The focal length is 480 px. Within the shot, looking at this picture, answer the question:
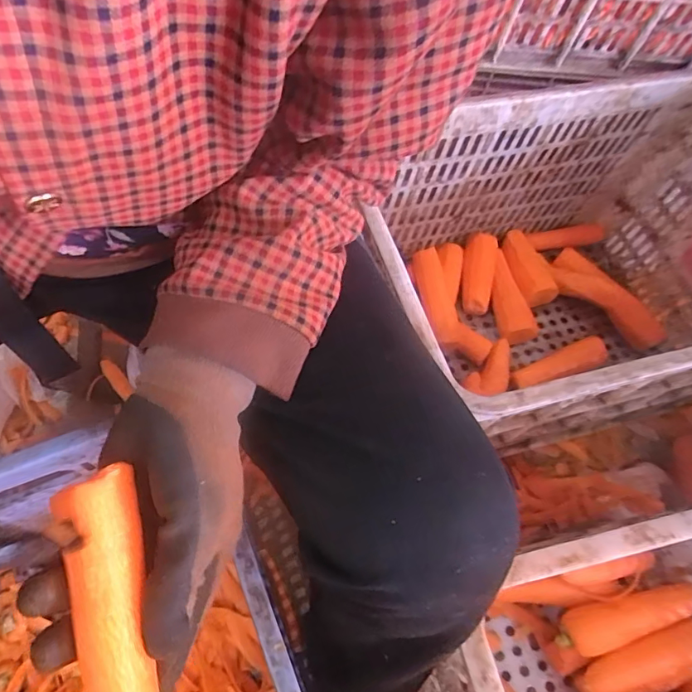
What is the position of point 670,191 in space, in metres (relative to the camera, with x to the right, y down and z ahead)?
(0.441, -0.214, 0.728)

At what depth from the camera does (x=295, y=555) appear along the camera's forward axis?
60.5 centimetres

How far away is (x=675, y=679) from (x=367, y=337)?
1.717 ft

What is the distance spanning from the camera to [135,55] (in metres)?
0.176

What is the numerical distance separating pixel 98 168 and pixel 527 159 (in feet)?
1.926

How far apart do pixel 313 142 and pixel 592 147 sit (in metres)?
0.575

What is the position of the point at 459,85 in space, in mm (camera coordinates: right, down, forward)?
(56, -133, 258)

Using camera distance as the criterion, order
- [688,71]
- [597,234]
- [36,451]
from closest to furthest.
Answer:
[36,451] → [688,71] → [597,234]

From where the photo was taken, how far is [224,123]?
231mm

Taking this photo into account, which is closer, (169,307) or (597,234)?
(169,307)

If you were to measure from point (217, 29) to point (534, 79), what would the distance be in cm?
59.2

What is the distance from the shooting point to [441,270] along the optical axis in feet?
2.410

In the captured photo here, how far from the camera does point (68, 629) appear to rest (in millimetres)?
205

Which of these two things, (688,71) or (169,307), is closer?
(169,307)

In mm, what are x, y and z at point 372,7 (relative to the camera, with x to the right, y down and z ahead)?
(8, -123, 180)

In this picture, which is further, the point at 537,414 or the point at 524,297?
the point at 524,297

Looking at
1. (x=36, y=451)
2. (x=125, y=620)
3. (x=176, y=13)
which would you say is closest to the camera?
(x=176, y=13)

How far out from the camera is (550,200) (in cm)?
76.9

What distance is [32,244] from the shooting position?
0.916 feet

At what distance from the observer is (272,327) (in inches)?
9.95

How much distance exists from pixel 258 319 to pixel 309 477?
0.290ft

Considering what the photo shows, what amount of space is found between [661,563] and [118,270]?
65.6cm

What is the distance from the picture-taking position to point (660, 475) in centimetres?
64.1
